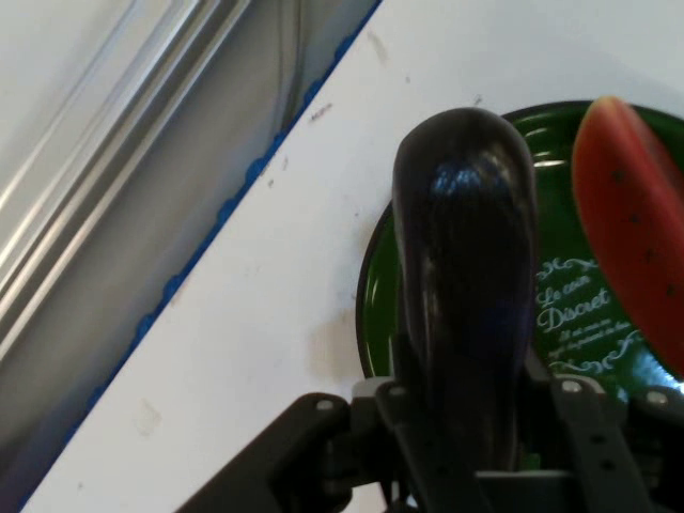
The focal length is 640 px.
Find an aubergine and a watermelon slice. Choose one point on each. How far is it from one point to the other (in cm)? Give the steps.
Aubergine: at (464, 197), depth ≈ 14.3 cm
Watermelon slice: at (627, 182), depth ≈ 28.8 cm
Difference across the image ≈ 10.1 cm
Depth difference = 28.8 - 14.3 = 14.5 cm
Total distance = √(difference across the image² + depth difference²) = √(10.1² + 14.5²) = 17.7 cm
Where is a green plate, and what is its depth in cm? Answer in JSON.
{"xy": [585, 336], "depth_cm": 35.2}
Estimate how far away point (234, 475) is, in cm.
11.1
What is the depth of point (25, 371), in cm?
51.4
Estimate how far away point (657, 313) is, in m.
0.308
